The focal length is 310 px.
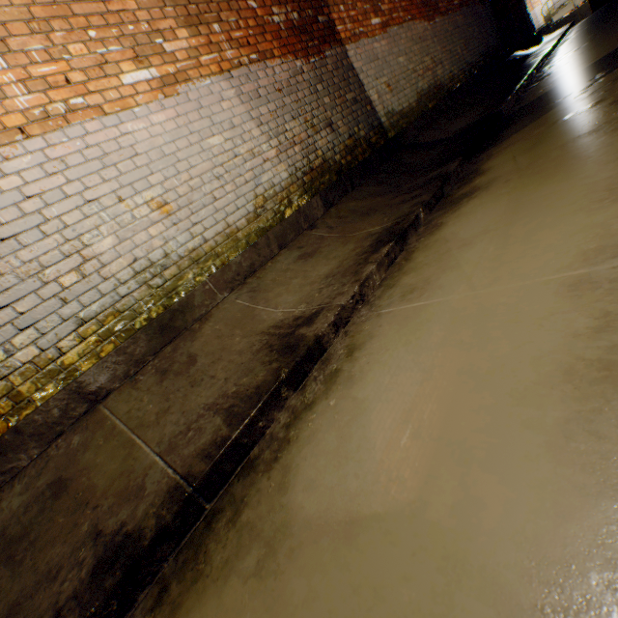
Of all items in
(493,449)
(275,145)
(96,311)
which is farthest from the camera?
(275,145)

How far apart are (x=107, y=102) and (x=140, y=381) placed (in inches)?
94.3

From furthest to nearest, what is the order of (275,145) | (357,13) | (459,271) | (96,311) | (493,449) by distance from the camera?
1. (357,13)
2. (275,145)
3. (96,311)
4. (459,271)
5. (493,449)

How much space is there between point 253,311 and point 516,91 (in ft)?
19.9

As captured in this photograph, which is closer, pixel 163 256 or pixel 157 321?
pixel 157 321

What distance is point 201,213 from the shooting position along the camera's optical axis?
3.04m

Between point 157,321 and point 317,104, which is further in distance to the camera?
point 317,104

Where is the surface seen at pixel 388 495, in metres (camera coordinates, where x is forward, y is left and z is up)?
(0.85, -0.22, -0.51)

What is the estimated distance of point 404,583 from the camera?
666mm

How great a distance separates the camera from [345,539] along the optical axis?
82cm

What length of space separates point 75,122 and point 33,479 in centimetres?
261

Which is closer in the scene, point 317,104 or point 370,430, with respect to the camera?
point 370,430

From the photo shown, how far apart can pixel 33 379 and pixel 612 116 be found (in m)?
4.31

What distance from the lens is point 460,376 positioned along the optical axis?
3.42ft

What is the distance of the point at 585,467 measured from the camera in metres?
0.64

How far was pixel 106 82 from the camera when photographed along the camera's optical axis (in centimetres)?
267

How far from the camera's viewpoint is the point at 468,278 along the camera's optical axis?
4.96ft

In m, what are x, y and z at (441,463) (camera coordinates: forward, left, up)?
(0.83, -0.36, -0.42)

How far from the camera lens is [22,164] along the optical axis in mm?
2250

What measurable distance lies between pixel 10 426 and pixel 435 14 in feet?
35.2

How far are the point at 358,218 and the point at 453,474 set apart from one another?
9.96ft

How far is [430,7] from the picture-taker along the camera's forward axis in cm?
728

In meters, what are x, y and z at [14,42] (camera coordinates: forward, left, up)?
(2.30, 2.19, 1.99)
